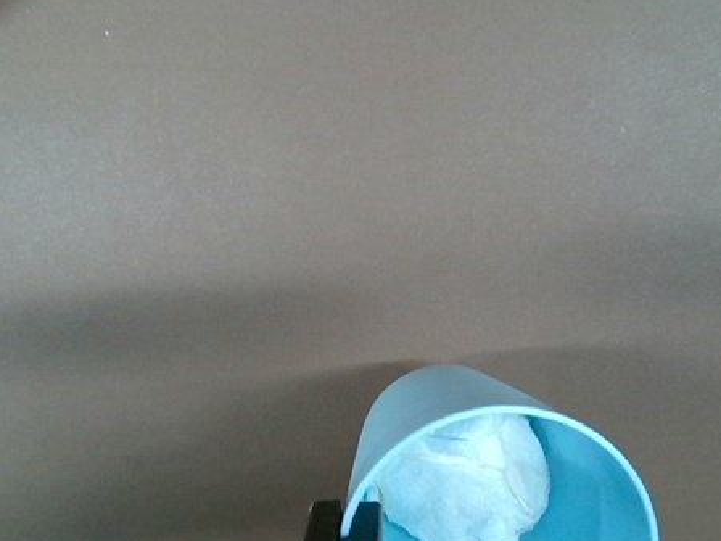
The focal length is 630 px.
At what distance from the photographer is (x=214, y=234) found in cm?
25.2

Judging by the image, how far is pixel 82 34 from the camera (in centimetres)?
25.1

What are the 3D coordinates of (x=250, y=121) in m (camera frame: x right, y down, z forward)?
(-0.042, -0.057, 0.247)

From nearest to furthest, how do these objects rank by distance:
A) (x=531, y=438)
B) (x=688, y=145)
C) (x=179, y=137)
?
(x=531, y=438)
(x=688, y=145)
(x=179, y=137)

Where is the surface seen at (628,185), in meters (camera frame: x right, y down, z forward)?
(0.102, -0.032, 0.234)

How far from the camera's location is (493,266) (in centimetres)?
24.2

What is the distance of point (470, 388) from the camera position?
193mm

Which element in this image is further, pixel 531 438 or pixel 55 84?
pixel 55 84

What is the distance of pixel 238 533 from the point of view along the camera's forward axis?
260 mm

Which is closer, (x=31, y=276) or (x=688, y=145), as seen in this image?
(x=688, y=145)

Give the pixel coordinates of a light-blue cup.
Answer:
(597, 525)

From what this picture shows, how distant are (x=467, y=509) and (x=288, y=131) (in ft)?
0.502

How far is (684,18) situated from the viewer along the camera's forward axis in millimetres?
226

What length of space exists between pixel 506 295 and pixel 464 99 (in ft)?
0.253

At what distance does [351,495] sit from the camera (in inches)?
5.64

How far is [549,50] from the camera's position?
233mm

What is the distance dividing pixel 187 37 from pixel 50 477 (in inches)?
7.60

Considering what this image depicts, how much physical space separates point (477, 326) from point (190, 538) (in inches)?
6.00
